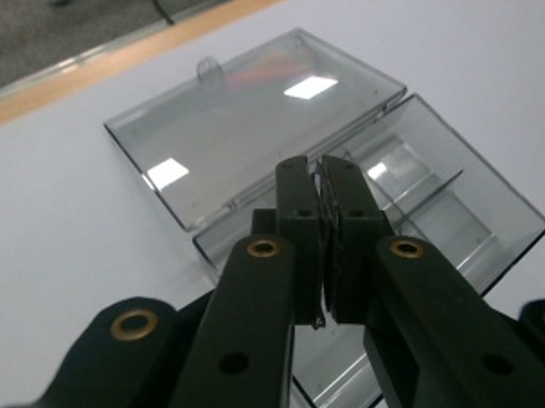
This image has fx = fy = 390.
If I'm looking through this camera, how far away is the spot at pixel (223,38), in centimeters? Write numbers in words.
thirty-four centimetres
I'd like the distance from the camera to the spot at pixel (326,344). (in centimeters) Write numbers in words.
twenty-four centimetres
The spot at pixel (362,53) is it farther from camera than the spot at pixel (220,243)? (Y/N)
Y
In this picture, how far from the camera is the spot at pixel (245,259), in centimeters? Write numbers in words.
eight centimetres
